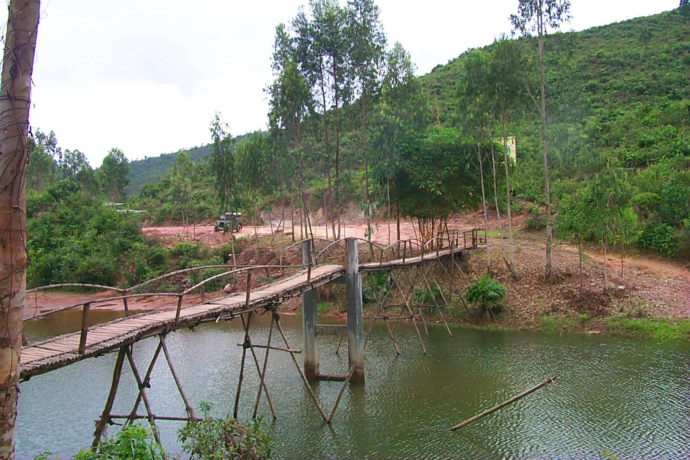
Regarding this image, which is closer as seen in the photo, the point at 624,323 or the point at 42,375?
the point at 42,375

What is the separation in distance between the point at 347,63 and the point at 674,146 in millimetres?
20193

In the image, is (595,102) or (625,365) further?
(595,102)

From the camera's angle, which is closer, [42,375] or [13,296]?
[13,296]

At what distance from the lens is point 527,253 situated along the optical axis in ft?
80.8

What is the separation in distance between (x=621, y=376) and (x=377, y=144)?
13.2 m

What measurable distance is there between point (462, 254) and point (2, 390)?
60.9 feet

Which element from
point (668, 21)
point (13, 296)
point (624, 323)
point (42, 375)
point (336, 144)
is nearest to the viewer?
point (13, 296)

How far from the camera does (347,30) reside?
2383 cm

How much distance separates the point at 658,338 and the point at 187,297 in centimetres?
2010

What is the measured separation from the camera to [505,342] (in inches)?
701

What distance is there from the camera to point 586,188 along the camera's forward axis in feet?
72.0

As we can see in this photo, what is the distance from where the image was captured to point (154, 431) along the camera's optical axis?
282 inches

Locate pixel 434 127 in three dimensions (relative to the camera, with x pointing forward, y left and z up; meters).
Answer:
(26.95, -4.30, 4.95)

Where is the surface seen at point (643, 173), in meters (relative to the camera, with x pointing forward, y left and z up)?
(26.97, -14.39, 2.72)

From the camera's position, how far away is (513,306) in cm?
2088

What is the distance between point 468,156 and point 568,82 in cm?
467

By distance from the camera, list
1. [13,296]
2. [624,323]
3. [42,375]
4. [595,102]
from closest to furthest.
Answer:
[13,296] → [42,375] → [624,323] → [595,102]

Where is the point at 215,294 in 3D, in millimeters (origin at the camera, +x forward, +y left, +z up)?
(27531, 6365, -3155)

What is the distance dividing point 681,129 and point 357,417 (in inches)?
1265

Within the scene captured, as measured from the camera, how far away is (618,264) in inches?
877

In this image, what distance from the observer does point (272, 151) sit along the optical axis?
2747 cm

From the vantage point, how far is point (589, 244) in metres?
25.2
